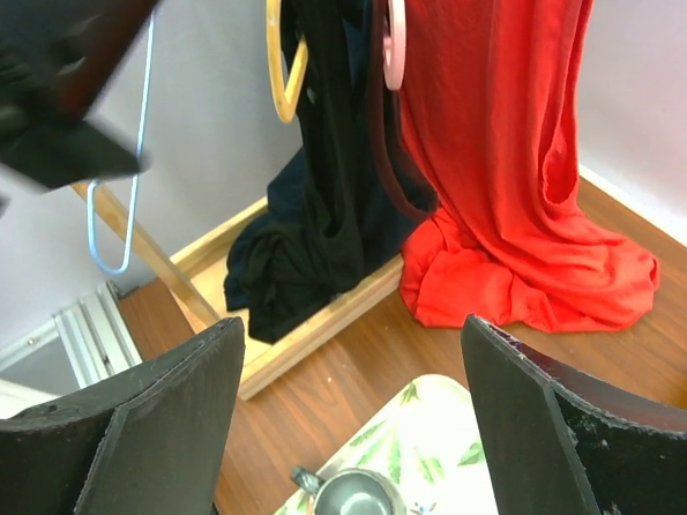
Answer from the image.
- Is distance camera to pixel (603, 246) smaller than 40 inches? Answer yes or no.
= Yes
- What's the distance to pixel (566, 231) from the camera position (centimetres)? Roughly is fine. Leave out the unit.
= 55
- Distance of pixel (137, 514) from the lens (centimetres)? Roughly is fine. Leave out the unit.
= 8
